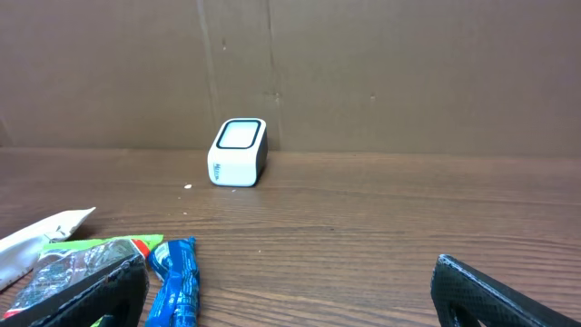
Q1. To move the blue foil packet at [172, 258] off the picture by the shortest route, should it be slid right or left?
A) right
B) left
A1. B) left

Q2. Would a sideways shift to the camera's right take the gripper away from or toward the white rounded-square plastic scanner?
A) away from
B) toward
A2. A) away from

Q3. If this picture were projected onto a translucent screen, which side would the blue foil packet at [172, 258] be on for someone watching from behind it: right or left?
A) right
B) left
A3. A) right

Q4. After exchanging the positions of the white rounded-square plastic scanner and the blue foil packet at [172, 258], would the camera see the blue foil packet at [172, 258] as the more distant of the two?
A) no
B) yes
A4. B) yes

